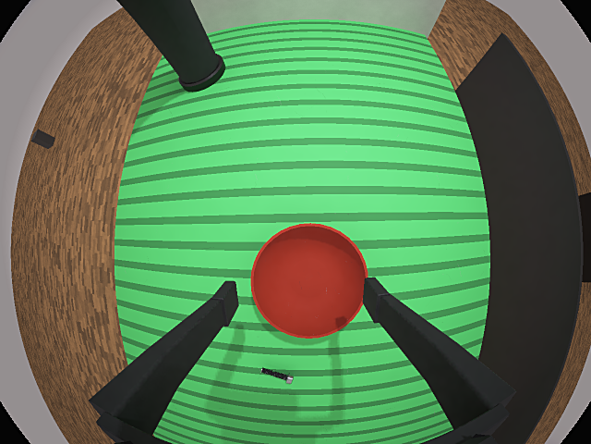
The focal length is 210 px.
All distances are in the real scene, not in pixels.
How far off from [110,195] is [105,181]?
13.2cm

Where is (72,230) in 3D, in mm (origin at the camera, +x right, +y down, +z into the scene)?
(-1668, 66, 983)

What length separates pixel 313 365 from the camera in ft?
0.786

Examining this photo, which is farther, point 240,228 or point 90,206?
point 90,206

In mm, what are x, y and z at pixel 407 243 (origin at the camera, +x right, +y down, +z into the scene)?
(146, 28, 253)

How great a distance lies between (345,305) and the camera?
0.227 m

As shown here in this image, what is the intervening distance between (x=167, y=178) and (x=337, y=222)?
258 millimetres

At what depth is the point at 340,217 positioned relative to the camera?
0.861ft

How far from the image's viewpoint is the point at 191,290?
26.1 centimetres

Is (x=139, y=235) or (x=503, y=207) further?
(x=503, y=207)

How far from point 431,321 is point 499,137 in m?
0.504

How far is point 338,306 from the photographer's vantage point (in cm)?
23.3

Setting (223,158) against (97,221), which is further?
(97,221)

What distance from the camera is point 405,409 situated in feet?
0.713

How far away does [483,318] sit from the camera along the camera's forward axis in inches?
8.99

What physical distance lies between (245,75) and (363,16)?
30.2cm

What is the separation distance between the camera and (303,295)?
0.249m
